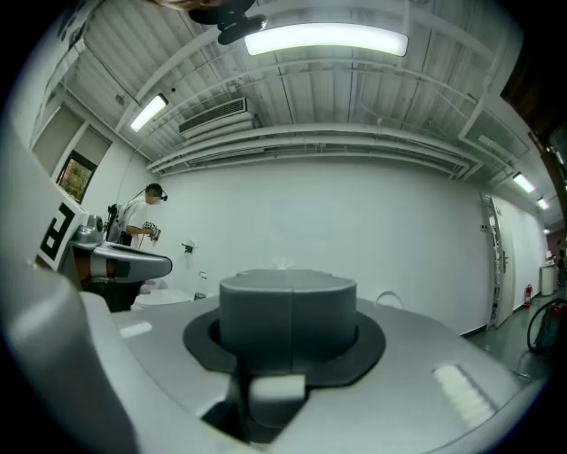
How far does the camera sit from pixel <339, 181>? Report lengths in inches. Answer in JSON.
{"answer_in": 58.1}
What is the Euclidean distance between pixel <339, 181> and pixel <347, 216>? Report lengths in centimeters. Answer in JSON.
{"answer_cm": 45.2}
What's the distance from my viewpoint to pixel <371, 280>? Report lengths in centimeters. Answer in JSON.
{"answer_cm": 108.1}
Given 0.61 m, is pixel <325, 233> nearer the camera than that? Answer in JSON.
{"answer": false}
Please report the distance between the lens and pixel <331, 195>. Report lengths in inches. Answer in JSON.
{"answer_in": 56.8}
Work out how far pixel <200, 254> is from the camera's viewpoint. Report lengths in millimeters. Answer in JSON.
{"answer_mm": 1602}
